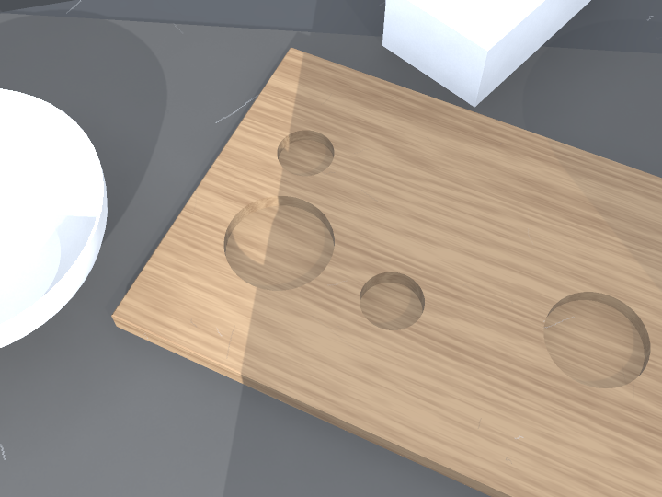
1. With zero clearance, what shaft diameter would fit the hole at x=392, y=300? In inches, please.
0.9 inches
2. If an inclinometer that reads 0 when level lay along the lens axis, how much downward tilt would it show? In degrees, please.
59 degrees
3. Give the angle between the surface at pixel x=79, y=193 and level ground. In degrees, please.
49 degrees
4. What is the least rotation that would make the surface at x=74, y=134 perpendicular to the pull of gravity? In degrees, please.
83 degrees
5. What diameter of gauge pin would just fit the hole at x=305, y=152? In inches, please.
0.9 inches
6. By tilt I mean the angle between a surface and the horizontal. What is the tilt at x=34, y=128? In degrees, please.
69 degrees
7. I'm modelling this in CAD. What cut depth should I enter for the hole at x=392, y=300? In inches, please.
0.3 inches
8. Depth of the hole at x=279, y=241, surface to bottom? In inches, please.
0.3 inches
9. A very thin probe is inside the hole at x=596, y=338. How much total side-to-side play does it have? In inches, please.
1.4 inches
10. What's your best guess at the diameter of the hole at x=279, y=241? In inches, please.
1.6 inches
